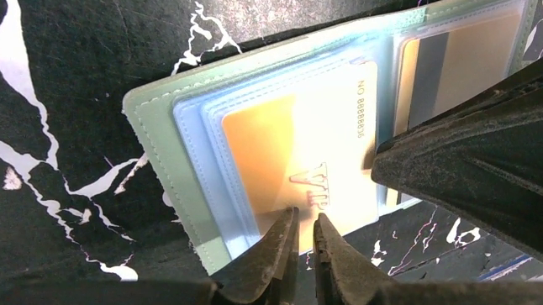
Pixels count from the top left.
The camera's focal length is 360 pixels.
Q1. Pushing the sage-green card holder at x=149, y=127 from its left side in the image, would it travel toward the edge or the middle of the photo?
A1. the middle

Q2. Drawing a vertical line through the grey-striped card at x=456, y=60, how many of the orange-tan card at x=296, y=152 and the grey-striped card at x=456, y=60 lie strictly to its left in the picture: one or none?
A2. one

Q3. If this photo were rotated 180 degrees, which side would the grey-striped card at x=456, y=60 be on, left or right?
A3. left

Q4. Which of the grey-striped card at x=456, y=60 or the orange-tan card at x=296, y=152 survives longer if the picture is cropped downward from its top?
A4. the orange-tan card

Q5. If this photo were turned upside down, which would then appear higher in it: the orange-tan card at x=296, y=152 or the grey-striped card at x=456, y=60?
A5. the orange-tan card

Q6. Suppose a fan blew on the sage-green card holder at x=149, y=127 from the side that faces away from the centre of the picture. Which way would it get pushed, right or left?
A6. right

